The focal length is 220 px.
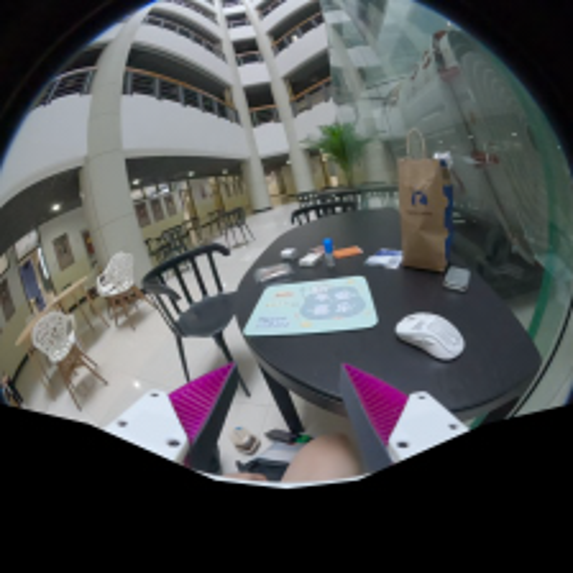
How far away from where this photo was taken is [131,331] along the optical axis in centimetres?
223.4

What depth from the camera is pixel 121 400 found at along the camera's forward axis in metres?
1.212

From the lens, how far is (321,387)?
0.284m

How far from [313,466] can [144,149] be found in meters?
4.687

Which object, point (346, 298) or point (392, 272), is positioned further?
point (392, 272)

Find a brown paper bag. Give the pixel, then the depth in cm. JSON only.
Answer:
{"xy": [423, 218], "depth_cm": 44.7}

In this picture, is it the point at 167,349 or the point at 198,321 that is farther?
the point at 167,349

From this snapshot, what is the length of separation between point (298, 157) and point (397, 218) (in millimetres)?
6825

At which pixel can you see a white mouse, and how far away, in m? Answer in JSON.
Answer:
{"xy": [431, 333], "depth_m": 0.271}

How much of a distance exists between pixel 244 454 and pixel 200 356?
0.973m

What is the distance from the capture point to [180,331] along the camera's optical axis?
3.516 ft

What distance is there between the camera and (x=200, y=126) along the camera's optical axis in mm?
4305

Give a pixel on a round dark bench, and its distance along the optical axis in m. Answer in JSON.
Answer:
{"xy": [384, 346], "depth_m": 0.322}

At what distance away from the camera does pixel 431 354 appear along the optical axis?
0.275 metres

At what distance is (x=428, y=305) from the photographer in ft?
1.247

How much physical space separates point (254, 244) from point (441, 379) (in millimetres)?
4488

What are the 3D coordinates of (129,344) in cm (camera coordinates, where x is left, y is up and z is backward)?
(176.6, -65.3, -197.8)

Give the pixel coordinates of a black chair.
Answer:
(188,290)

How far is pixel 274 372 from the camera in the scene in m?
0.354

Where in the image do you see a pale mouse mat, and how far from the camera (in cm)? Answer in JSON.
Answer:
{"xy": [313, 305], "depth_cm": 48.1}

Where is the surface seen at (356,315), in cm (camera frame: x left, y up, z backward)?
(-13.4, -5.8, -41.4)

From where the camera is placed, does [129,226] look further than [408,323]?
Yes
